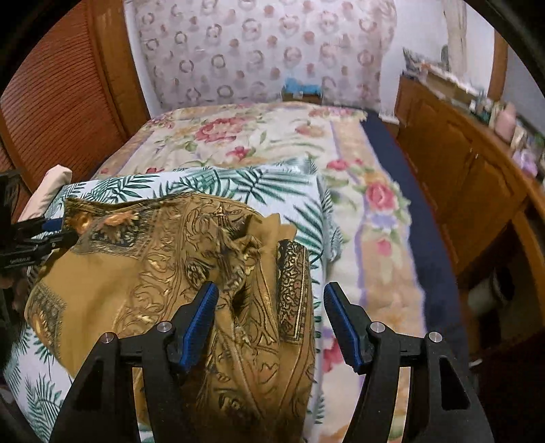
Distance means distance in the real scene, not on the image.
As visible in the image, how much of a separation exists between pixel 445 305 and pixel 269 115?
121.2 centimetres

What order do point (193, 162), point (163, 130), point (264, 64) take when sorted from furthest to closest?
1. point (264, 64)
2. point (163, 130)
3. point (193, 162)

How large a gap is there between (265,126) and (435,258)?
3.225 ft

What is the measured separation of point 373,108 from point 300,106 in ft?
3.07

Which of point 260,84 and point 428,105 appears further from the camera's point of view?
point 260,84

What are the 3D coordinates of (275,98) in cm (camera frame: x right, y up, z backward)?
(2.6, 122.6, -169.2)

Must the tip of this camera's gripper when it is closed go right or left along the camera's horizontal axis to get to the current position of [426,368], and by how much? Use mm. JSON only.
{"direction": "right", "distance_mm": 55}

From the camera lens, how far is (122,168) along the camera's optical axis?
83.9 cm

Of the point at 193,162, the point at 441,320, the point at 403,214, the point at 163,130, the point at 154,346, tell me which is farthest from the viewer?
the point at 163,130

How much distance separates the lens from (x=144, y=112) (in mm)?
1410

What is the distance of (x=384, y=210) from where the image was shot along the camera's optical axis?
63.1cm

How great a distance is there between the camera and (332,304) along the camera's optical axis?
10.2 cm

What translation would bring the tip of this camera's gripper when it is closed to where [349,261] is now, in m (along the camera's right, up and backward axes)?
(0.198, -0.039, -0.401)

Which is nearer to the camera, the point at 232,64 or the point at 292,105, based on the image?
the point at 292,105

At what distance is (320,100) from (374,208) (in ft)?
4.18

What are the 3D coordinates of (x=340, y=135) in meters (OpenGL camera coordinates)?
(0.335, 0.480, -0.948)

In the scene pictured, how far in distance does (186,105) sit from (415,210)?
7.076 ft

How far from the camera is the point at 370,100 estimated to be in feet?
5.05

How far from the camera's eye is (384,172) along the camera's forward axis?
75.7 cm

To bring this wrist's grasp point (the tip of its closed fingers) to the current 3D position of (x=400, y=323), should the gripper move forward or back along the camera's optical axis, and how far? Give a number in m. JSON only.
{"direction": "forward", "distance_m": 0.292}

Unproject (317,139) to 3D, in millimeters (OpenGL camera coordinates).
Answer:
(209, 440, -931)

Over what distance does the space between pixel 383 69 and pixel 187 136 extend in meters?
1.71

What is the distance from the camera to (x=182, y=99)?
5.622ft

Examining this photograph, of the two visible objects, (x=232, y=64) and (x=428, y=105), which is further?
(x=232, y=64)

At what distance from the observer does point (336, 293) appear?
105mm

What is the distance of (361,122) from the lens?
104.4cm

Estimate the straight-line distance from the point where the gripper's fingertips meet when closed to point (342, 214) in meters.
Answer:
0.55
